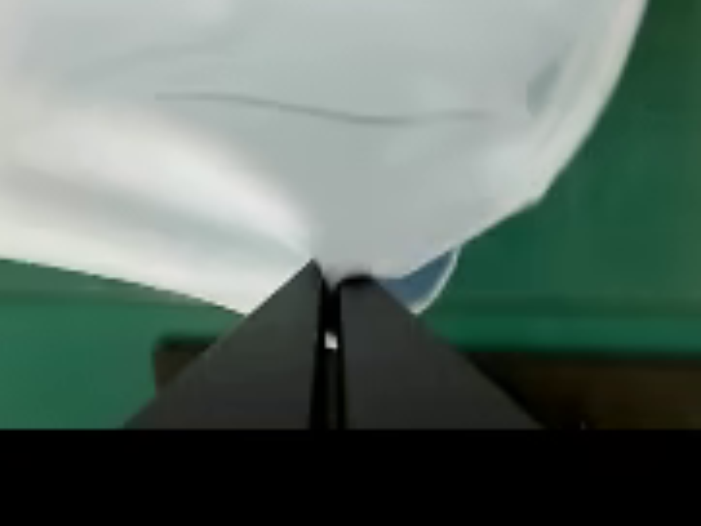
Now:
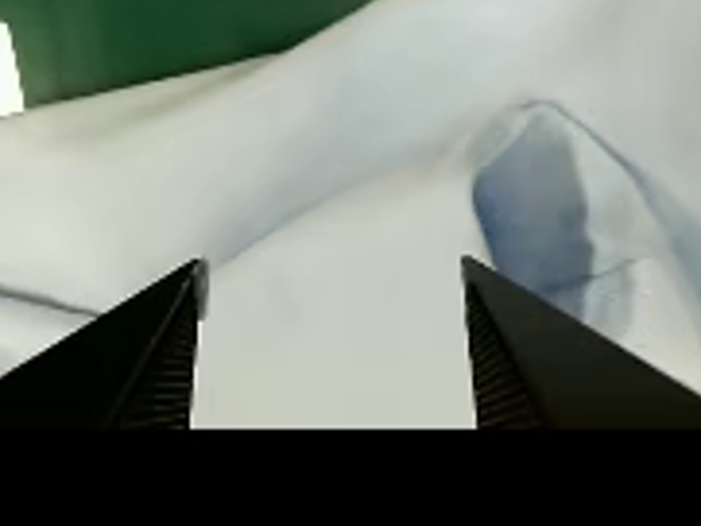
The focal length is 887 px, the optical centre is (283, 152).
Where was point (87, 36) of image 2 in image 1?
out of view
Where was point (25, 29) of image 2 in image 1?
out of view
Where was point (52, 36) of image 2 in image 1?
out of view
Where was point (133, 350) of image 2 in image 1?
on the gripper
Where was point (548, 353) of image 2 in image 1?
on the gripper
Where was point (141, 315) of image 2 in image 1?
on the gripper
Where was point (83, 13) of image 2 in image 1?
out of view
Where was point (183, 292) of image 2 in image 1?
on the gripper
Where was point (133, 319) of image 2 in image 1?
on the gripper
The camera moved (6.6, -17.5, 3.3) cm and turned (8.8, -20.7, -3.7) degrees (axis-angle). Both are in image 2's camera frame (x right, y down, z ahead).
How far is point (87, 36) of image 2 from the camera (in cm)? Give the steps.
Same point in image 1: out of view, so can't triangulate
Depth by eye ≈ 30.9 cm
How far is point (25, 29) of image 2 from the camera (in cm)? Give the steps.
Same point in image 1: out of view, so can't triangulate
Depth by eye ≈ 32.4 cm
